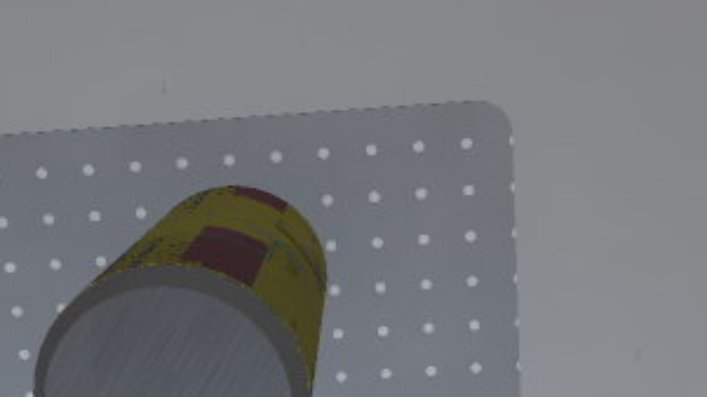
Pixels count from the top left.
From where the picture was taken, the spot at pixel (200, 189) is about 0.320m away.
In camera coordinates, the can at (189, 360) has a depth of 0.203m.
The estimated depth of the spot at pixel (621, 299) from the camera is 0.329m.
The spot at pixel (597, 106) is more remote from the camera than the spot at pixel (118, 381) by 0.112m.
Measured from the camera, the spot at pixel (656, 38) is 0.312m away.
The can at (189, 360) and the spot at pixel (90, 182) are 0.137m apart.
